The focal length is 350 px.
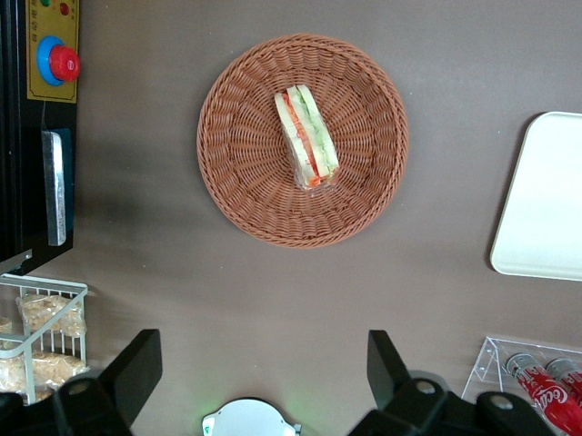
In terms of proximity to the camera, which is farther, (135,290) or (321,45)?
(135,290)

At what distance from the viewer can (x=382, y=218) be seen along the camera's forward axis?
57.8 centimetres

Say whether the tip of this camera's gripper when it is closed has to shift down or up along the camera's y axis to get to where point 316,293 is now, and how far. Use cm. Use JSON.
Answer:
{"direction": "down", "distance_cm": 7.3}

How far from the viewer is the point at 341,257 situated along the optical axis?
60.1 centimetres

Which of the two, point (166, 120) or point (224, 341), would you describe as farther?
point (224, 341)

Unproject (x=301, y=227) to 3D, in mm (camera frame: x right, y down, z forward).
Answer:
(12, 7, 549)

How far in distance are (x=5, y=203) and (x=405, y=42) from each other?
1.833 feet

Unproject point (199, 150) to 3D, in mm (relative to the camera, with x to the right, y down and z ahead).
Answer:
(-132, -102, 497)

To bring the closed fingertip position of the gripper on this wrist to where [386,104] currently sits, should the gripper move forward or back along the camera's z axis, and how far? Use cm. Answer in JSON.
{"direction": "forward", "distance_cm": 31.1}

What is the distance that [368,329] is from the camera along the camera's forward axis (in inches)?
25.38

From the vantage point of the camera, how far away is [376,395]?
0.436 ft

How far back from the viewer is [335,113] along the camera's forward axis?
1.688 ft

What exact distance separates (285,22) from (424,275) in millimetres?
457

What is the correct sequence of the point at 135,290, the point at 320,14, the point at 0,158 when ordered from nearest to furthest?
the point at 0,158 < the point at 320,14 < the point at 135,290

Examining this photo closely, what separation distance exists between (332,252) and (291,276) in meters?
0.08

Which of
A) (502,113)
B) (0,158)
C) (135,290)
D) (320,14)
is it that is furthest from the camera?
(135,290)

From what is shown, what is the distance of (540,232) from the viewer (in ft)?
1.89

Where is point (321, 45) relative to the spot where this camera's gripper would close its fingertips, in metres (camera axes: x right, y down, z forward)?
(0.048, -0.280, 0.287)

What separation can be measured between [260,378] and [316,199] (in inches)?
14.83

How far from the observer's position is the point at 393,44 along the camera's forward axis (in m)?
0.50

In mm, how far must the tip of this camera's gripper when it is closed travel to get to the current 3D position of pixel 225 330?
521

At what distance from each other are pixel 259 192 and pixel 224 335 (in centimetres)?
28.8

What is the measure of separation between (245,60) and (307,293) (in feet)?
1.27

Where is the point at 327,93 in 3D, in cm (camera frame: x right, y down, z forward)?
(4.9, -18.7, 50.6)

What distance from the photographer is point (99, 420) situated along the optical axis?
8.6cm

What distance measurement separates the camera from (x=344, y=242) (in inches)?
23.33

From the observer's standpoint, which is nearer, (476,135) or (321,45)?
(321,45)
